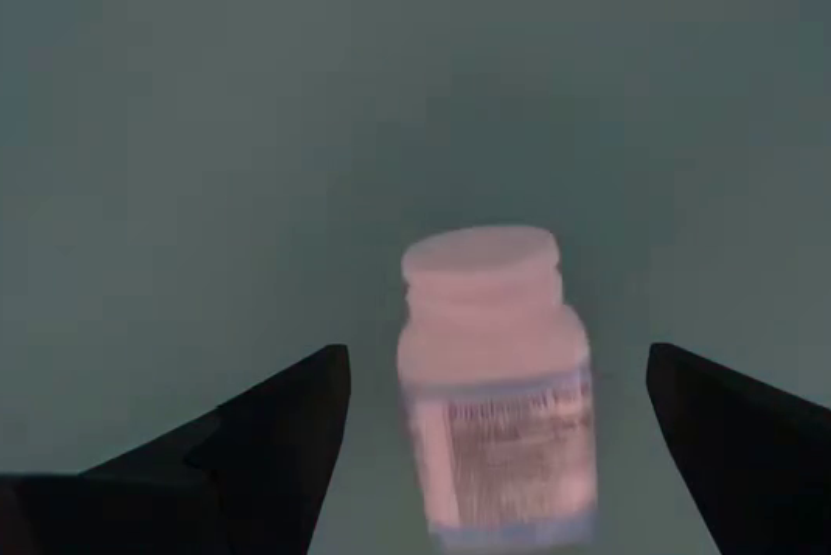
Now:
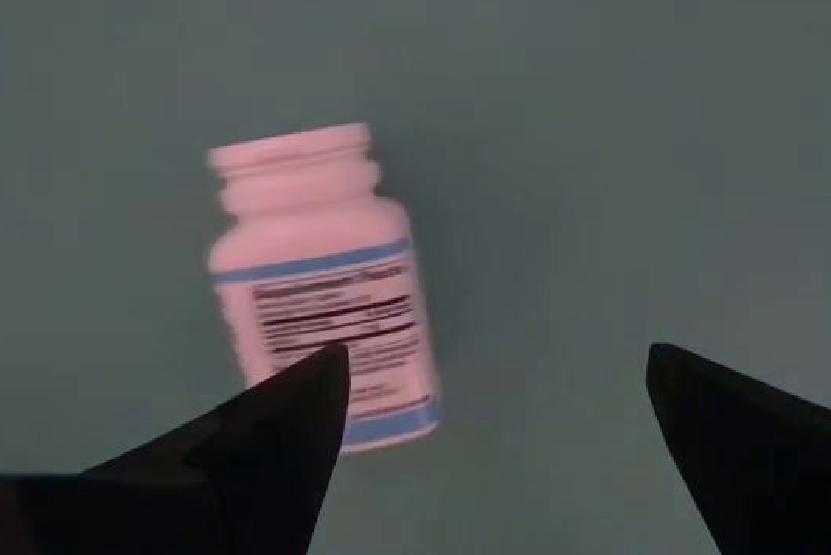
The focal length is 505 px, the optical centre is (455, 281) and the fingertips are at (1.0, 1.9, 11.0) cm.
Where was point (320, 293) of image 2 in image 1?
[508, 411]
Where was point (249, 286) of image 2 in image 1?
[445, 402]
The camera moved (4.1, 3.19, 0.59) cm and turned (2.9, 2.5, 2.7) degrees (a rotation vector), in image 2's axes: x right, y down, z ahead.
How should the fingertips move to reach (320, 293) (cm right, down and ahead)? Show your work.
Match in image 1: (508, 411)
Lens distortion: small
Without the rotation = (508, 411) rotated by (-2.9, -2.5, -2.7) degrees = (493, 436)
Parallax in x = 493 - 320 = 173 px
Pixels from centre = 493 - 455 = 38 px
Depth = (focal length * move right - pixels from centre * move ahead) / parallax = (505 * 4.1 - 38 * 0.59) / 173 = (2070.5 - 22.42) / 173 = 2048.08 / 173 = 11.8 cm
Right of the camera = (x - centre x) * depth / focal length = (320 - 455) * 11.8 / 505 = -3.2 cm
Down from the camera = (y - centre y) * depth / focal length = (293 - 281) * 11.8 / 505 = 0.3 cm
Offset = (right, down, depth) - fingertips = (-3.2, 0.3, 11.8) - (1.0, 1.9, 11.0) = (-4.2, -1.6, 0.8) cm
If I closed now, would that point be between the fingertips? maybe
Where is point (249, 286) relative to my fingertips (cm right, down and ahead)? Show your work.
Match in image 1: (445, 402)
Lens distortion: small
Without the rotation = (445, 402) rotated by (-2.9, -2.5, -2.7) degrees = (429, 430)
Parallax in x = 429 - 249 = 180 px
Pixels from centre = 429 - 455 = -26 px
Depth = (focal length * move right - pixels from centre * move ahead) / parallax = (505 * 4.1 - (-26) * 0.59) / 180 = (2070.5 - (-15.34)) / 180 = 2085.84 / 180 = 11.6 cm
Right of the camera = (x - centre x) * depth / focal length = (249 - 455) * 11.6 / 505 = -4.7 cm
Down from the camera = (y - centre y) * depth / focal length = (286 - 281) * 11.6 / 505 = 0.1 cm
Offset = (right, down, depth) - fingertips = (-4.7, 0.1, 11.6) - (1.0, 1.9, 11.0) = (-5.7, -1.8, 0.6) cm
If I closed now, would that point be between the fingertips? no
